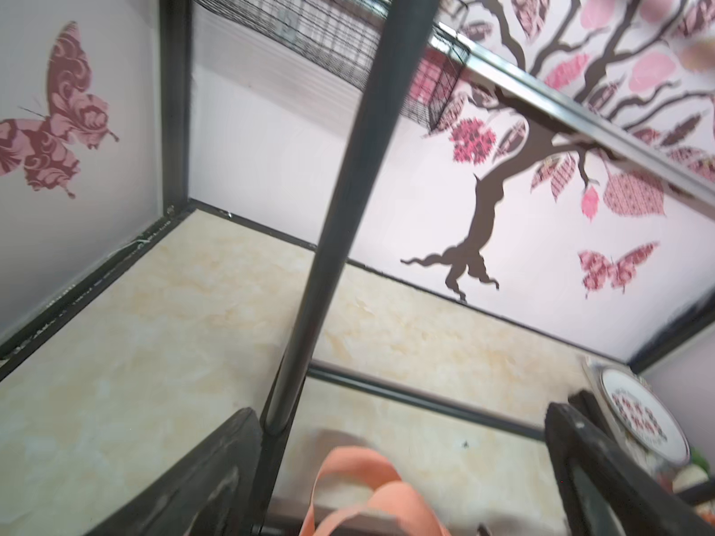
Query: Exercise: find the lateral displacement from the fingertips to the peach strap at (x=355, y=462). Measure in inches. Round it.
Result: Estimate: 2 inches left.
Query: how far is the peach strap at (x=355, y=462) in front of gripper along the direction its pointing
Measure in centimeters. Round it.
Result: Something like 14 centimeters.
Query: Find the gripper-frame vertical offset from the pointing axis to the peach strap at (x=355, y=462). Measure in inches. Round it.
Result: Shift 10 inches down.
